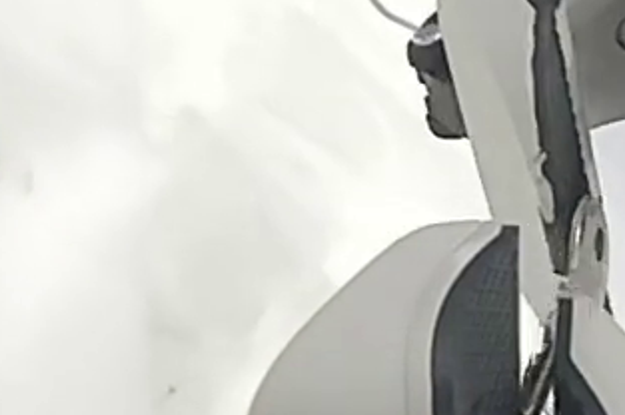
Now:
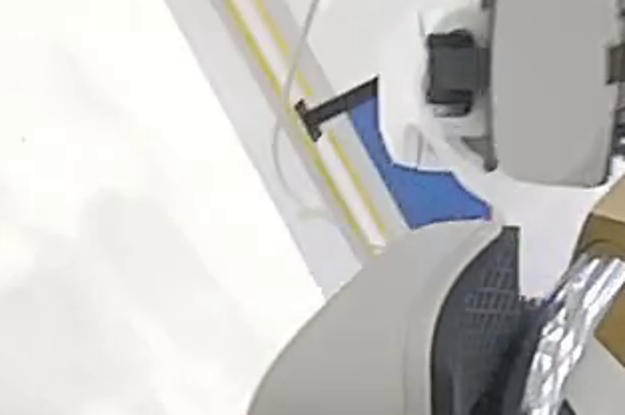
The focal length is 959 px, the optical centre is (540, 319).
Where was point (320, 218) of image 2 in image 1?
hidden
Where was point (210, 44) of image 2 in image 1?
out of view
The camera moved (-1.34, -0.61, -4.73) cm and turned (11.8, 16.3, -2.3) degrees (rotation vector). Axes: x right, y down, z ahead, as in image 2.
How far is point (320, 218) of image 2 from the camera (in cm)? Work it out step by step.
Same point in image 1: hidden, so can't triangulate
Depth ≈ 332.5 cm
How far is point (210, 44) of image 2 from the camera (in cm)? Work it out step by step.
Same point in image 1: out of view, so can't triangulate
Depth ≈ 286.9 cm
